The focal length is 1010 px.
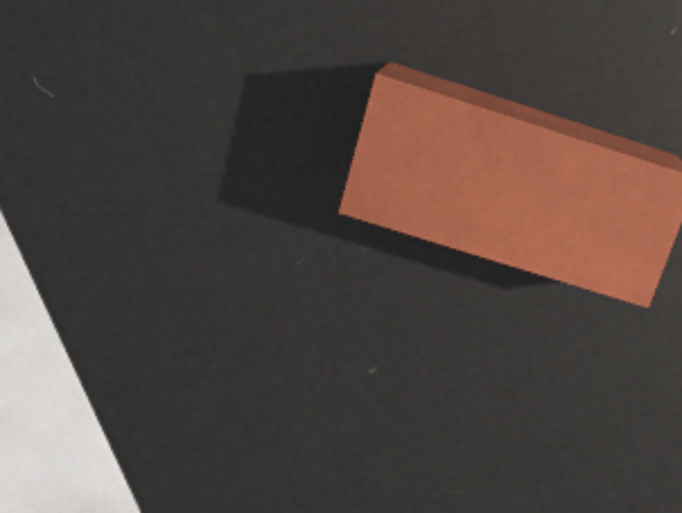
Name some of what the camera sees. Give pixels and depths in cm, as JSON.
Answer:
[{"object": "block", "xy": [516, 184], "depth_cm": 30.7}]

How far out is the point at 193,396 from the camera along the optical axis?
388 mm

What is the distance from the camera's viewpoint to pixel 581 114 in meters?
0.339

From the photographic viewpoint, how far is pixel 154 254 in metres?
0.375

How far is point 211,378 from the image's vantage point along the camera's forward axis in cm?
38.5

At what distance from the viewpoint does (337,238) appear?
0.364 meters

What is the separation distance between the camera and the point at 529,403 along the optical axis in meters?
0.370

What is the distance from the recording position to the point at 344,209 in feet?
1.040
